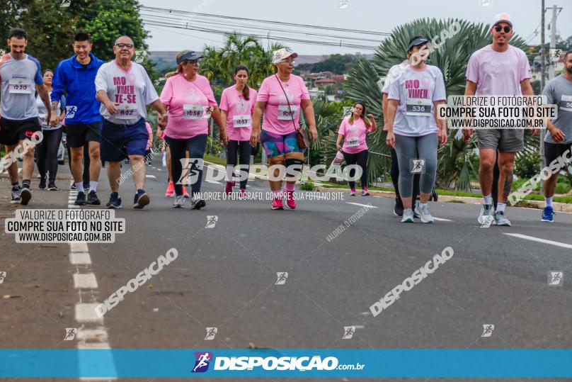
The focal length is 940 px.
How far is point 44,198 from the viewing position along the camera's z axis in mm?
13181

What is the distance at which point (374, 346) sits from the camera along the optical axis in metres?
4.31

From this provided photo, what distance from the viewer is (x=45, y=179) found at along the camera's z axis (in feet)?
52.4

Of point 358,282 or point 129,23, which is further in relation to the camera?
point 129,23

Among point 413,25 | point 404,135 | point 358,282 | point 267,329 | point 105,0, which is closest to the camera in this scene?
point 267,329

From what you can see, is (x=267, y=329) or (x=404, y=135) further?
(x=404, y=135)

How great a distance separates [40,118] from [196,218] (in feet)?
21.8

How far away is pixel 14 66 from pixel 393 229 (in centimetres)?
559

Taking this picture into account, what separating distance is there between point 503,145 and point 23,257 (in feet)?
19.5

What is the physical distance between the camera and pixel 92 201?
1187 centimetres

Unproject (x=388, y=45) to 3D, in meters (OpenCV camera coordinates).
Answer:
(3.26, -4.65, 29.83)

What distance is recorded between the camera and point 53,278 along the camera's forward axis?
592cm

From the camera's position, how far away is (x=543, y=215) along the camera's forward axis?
39.9 ft

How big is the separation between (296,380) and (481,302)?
1.99 meters

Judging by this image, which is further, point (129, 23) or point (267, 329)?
point (129, 23)

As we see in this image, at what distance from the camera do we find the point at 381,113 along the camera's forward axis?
96.5 ft

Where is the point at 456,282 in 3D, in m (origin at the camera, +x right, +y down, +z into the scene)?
(1.11, 0.59, 6.08)

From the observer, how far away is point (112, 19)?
185 feet

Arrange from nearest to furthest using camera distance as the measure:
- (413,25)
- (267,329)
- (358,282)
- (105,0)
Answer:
(267,329) → (358,282) → (413,25) → (105,0)

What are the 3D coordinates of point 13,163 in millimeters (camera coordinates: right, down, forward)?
(-3512, -355, 12006)

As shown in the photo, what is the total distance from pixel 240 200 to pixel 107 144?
3.36m

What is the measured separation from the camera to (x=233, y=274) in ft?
20.4

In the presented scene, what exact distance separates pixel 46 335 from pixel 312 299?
163 cm
